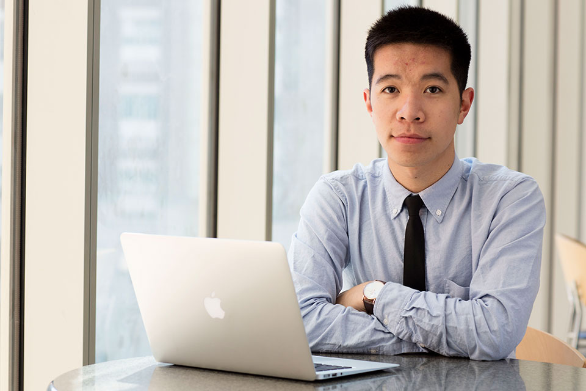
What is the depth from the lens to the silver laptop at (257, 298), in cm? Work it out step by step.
Opposite edges: (151, 350), (397, 366)
Actual size across the line of sight ~ 29.7 cm
Size in the image = sqrt((397 - 151)**2 + (366 - 350)**2) = 247 px
Focal length ~ 1370 px
Depth = focal length * actual size / size in the image = 1370 * 29.7 / 247 = 164.7 cm
